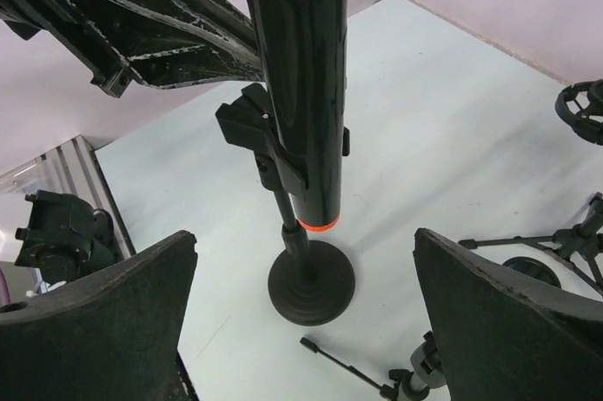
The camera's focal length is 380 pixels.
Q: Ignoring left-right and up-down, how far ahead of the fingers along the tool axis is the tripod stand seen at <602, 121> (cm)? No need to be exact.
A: 19
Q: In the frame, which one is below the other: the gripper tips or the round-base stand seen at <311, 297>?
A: the round-base stand seen at <311, 297>
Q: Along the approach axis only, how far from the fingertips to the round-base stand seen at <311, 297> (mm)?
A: 110
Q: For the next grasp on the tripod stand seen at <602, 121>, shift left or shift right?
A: right
